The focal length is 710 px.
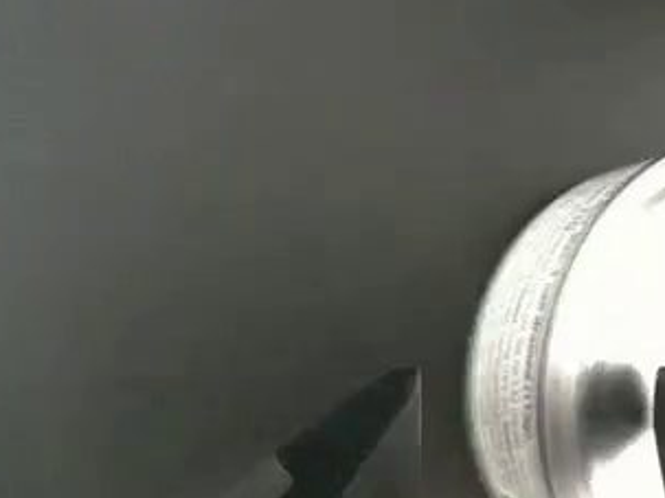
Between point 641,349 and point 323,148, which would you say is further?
point 323,148

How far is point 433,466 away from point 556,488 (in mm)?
34

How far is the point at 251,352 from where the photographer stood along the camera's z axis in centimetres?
12.6

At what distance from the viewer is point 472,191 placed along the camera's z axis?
5.37 inches

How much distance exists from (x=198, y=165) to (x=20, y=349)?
40 millimetres

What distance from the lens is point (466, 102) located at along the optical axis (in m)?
0.138

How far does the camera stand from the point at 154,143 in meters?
0.126

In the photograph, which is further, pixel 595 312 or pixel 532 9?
pixel 532 9

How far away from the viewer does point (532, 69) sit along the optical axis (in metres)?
0.141

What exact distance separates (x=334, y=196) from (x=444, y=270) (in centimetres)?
2.5

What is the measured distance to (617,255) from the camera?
4.14 inches

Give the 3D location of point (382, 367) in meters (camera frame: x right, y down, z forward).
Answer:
(0.009, 0.022, 0.130)

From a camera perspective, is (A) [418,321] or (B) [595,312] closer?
(B) [595,312]

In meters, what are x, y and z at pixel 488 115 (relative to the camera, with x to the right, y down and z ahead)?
(0.031, -0.026, 0.138)

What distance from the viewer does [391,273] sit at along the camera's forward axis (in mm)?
132

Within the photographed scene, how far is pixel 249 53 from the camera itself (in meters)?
0.131

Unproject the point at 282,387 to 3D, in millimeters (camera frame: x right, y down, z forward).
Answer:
(-8, 24, 127)

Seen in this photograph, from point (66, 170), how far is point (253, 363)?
0.140 feet

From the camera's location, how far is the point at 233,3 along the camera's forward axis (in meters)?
0.131

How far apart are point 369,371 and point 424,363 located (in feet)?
0.034

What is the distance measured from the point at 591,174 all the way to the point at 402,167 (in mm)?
41
